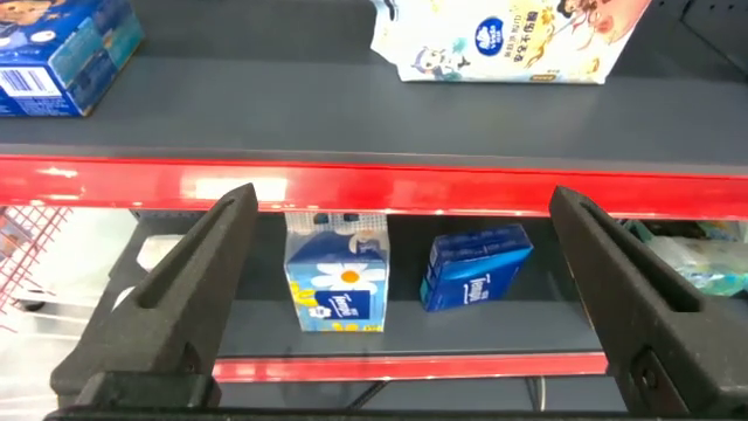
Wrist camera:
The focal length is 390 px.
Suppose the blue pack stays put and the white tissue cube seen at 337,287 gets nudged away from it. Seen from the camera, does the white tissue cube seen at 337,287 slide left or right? left
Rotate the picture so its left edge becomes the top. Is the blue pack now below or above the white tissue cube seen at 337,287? below
